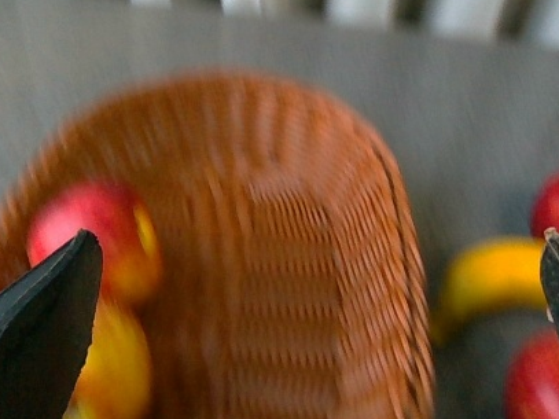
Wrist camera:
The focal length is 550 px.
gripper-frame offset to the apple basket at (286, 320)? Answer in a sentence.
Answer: It's 0.3 cm to the right, 16.5 cm down and 12.9 cm forward.
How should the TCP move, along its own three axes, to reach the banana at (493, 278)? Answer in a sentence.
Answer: Measured from the fingertips in gripper coordinates, the banana at (493, 278) lies 12.1 cm to the right, 15.5 cm down and 15.0 cm forward.
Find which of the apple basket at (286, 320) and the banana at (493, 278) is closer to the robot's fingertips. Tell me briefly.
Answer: closer: the apple basket
